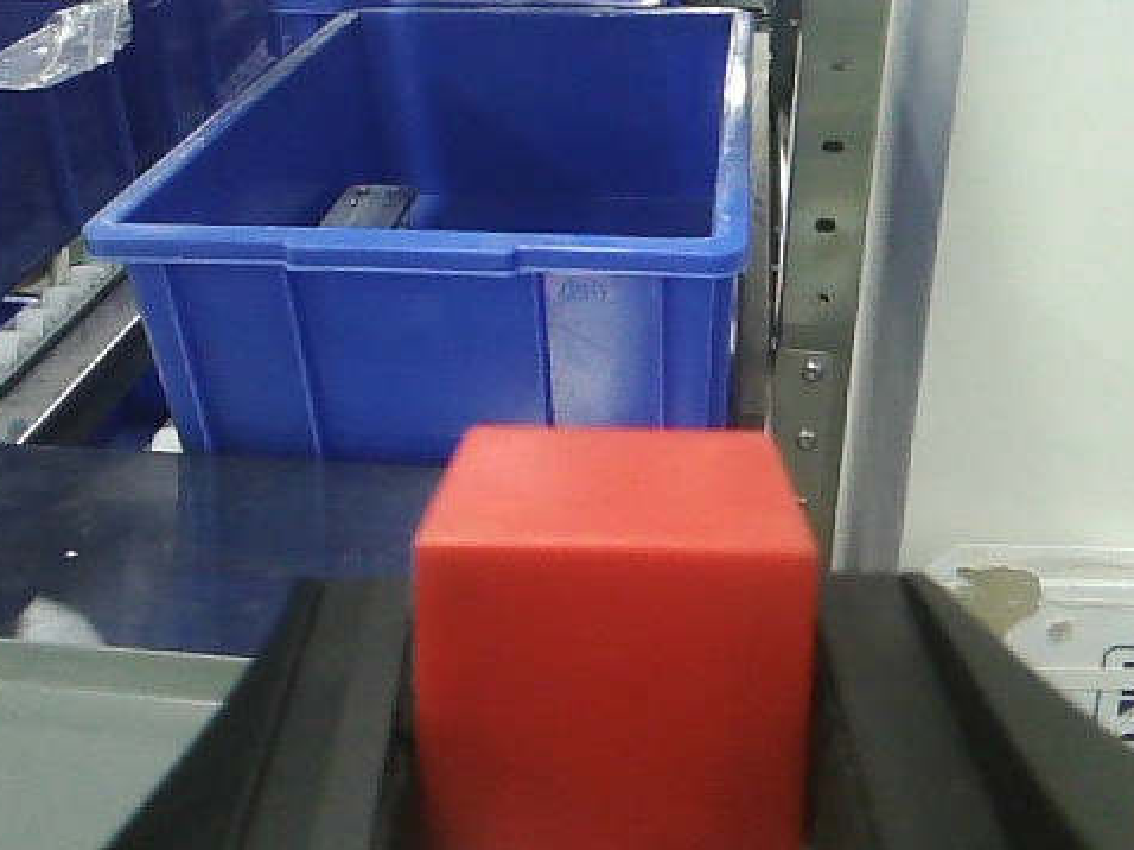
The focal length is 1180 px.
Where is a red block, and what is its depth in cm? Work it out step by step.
Location: (618, 580)
Edges: (416, 664), (810, 669)
Apparent span = sqrt((810 - 416)^2 + (669 - 664)^2) = 394 px
True span ≈ 3.1 cm
Depth = focal length * true span / apparent span = 1180 * 3.1 / 394 = 9.3 cm
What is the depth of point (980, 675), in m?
0.088
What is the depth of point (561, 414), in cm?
64.4
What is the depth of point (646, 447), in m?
0.108
